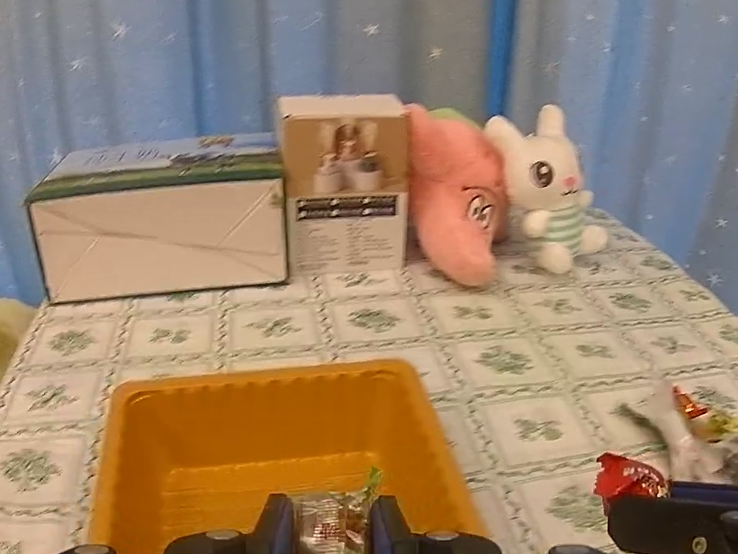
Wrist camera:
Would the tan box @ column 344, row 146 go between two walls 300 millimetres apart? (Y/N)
Y
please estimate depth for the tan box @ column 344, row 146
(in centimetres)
Somewhere near 59.8 centimetres.
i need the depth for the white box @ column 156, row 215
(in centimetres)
About 58.7 centimetres.
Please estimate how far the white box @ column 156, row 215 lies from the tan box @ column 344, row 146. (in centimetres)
roughly 20.6 centimetres
